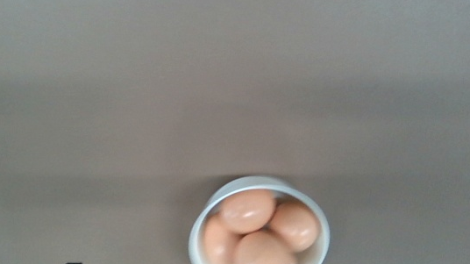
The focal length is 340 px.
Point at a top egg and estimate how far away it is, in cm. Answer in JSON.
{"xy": [246, 210], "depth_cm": 28.1}
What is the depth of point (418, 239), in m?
0.338
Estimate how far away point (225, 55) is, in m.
0.280
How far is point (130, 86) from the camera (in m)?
0.289
